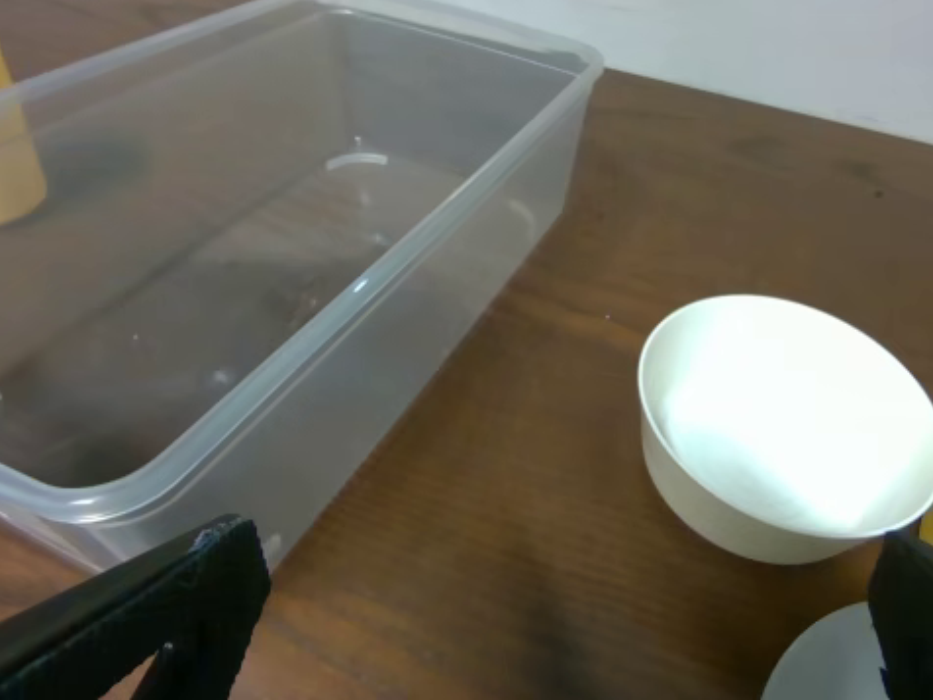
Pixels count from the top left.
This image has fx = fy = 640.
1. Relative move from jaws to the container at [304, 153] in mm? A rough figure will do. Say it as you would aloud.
Left one hundred fifty-six millimetres, up seventeen millimetres, forward three hundred twenty-four millimetres.
